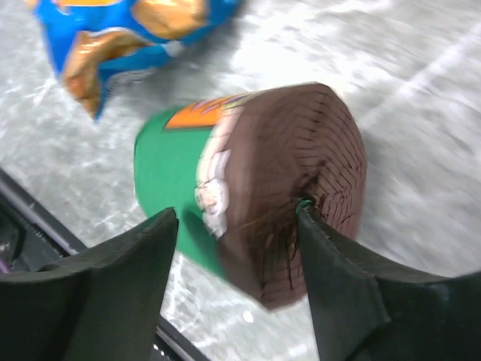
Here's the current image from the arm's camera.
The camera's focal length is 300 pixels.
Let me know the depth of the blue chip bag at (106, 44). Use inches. 8.7 inches.
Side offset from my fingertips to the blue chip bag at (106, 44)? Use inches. 4.0 inches to the left.
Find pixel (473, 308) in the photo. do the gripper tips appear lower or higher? Higher.
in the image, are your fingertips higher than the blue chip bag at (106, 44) No.
